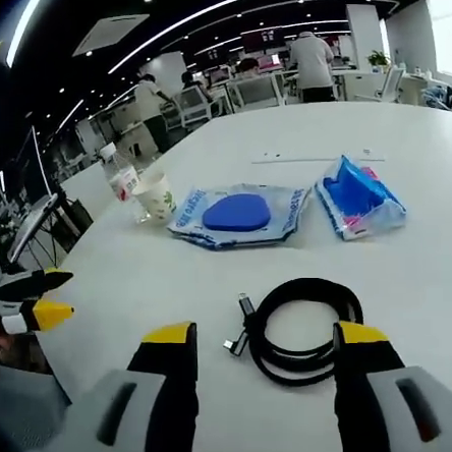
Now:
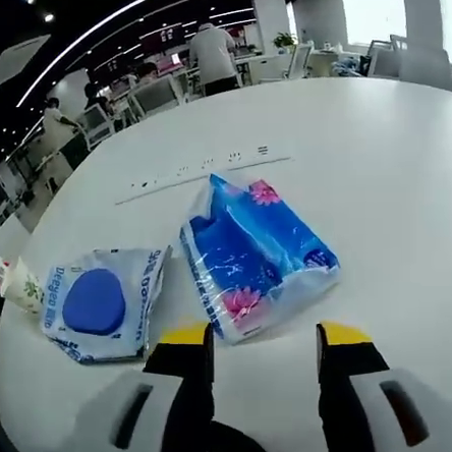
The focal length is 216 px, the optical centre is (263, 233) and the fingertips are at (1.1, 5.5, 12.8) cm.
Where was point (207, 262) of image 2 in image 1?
[334, 199]
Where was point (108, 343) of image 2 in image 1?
[252, 234]
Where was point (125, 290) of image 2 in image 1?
[271, 207]
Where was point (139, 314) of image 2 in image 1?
[288, 217]
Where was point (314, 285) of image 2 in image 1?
[394, 217]
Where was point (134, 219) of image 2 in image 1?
[273, 173]
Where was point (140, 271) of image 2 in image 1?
[287, 198]
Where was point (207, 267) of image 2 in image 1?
[334, 201]
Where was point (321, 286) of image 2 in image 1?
[397, 221]
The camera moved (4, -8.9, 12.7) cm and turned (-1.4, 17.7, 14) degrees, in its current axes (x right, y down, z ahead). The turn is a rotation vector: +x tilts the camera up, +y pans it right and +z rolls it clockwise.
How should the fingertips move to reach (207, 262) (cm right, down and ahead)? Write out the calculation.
Match in image 1: (334, 199)
Lens distortion: small
Without the rotation = (334, 199) rotated by (1.4, -17.7, -14) degrees = (255, 188)
Disparity in y = 188 - 262 = -74 px
Pixels from centre = 188 - 233 = -45 px
Depth = (focal length * move down - pixels from centre * move ahead) / disparity = (216 * (-8.9) - (-45) * 12.7) / (-74) = (-1922.4 - (-571.5)) / (-74) = -1350.9 / (-74) = 18.3 cm
Right of the camera ~ -4.9 cm
Down from the camera ~ 2.5 cm
Offset = (right, down, depth) - fingertips = (-4.9, 2.5, 18.3) - (1.1, 5.5, 12.8) = (-6.0, -3.0, 5.5) cm
Between the fingers? no
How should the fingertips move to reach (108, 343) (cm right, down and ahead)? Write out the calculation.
Match in image 1: (252, 234)
Lens distortion: too large to triangulate
Depth ~ 13.6 cm
Right of the camera ~ -13.8 cm
Down from the camera ~ 9.8 cm
Offset = (right, down, depth) - fingertips = (-13.8, 9.8, 13.6) - (1.1, 5.5, 12.8) = (-14.9, 4.3, 0.8) cm
Between the fingers? no
